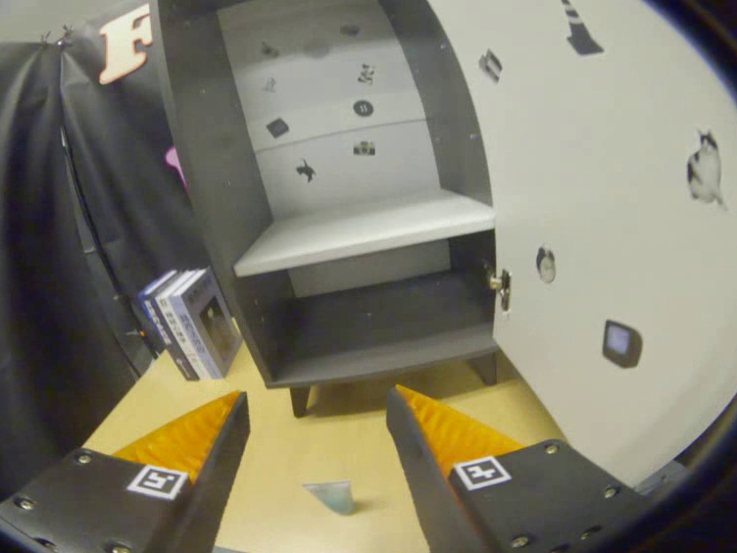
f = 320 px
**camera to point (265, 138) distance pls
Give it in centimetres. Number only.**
54.2

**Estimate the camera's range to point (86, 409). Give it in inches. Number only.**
23.7

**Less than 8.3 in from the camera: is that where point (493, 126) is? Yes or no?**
no

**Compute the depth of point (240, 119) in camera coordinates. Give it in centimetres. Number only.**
48.6

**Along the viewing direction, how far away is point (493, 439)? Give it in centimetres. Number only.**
9.8

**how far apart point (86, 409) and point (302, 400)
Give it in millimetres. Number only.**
761

